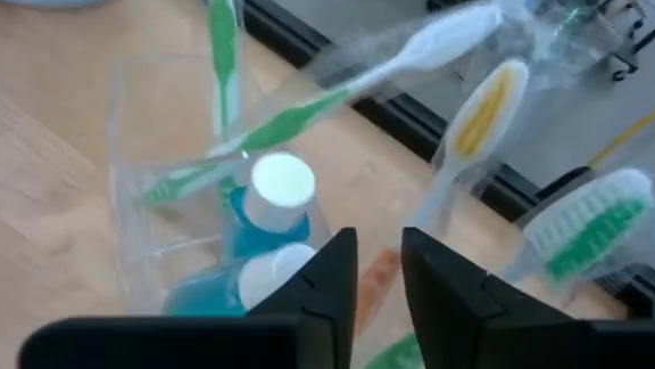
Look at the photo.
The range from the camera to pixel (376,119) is 11.4 in.
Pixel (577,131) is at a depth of 76.7 in.
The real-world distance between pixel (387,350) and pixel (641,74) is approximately 134.5 in.
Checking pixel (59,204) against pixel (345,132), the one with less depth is pixel (59,204).
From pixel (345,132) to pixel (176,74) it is 5.0 in.
